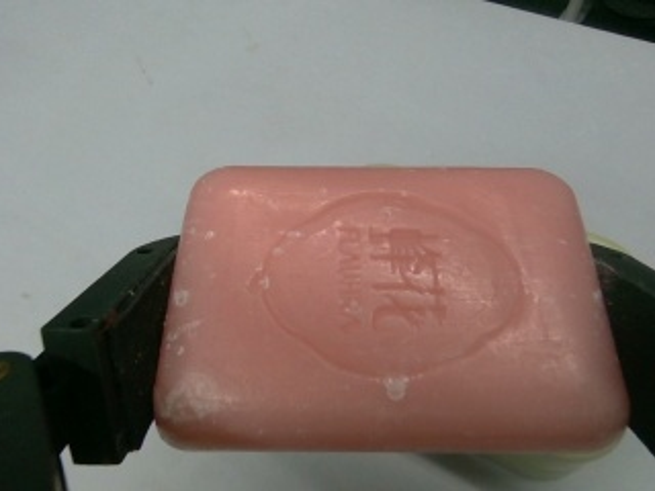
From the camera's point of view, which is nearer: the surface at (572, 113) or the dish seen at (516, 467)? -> the dish seen at (516, 467)
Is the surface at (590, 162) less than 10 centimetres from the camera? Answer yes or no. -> no
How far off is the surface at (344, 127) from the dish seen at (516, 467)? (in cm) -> around 18.3 centimetres
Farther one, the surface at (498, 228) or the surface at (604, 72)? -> the surface at (604, 72)
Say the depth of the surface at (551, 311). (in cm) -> around 7.2 centimetres
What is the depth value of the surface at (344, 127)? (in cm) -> around 25.2 centimetres
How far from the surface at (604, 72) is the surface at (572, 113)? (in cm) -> around 4.5 centimetres
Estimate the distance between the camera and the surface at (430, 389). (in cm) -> around 6.7 centimetres
